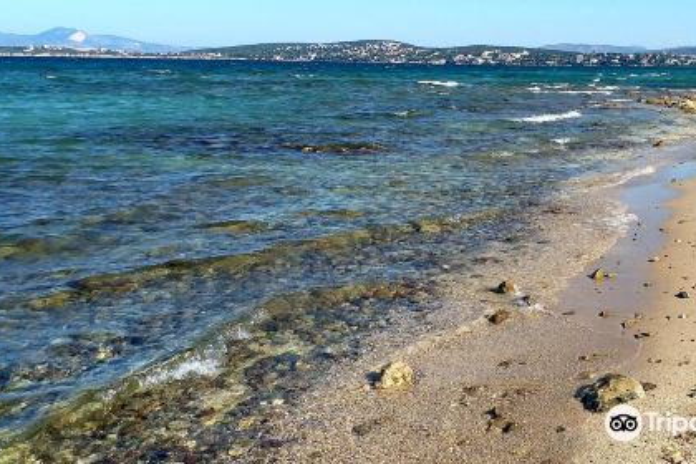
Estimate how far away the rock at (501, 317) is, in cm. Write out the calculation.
Opposite edges: (490, 322), (508, 311)
Physical size ≈ 33.7 cm
Size in pixels = √((508 - 490)² + (322 - 311)²) = 21 px
Focal length ≈ 730 px
Distance = focal length × physical size / size in pixels = 730 × 33.7 / 21 = 1171.5 cm
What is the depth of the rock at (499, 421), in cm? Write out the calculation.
Opposite edges: (486, 423), (516, 423)
Physical size ≈ 32.9 cm
Size in pixels = 516 - 486 = 30 px
Distance = focal length × physical size / size in pixels = 730 × 32.9 / 30 = 800.6 cm
